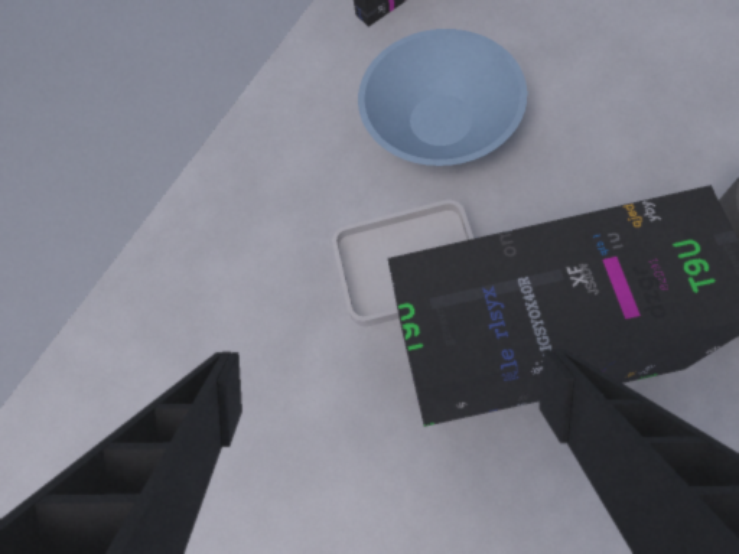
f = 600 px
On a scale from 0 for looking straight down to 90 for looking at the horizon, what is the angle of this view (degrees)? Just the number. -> 23
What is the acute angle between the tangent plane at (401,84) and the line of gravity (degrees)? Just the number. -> 48
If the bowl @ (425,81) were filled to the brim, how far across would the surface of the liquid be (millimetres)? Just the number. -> 103
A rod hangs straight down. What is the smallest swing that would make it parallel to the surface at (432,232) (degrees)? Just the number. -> 90
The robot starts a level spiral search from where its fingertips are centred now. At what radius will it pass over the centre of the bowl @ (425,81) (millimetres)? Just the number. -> 234
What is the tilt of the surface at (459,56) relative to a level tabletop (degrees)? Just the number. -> 44
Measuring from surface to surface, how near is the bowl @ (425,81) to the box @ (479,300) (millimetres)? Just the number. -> 84
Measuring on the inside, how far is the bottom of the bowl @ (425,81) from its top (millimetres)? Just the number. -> 28
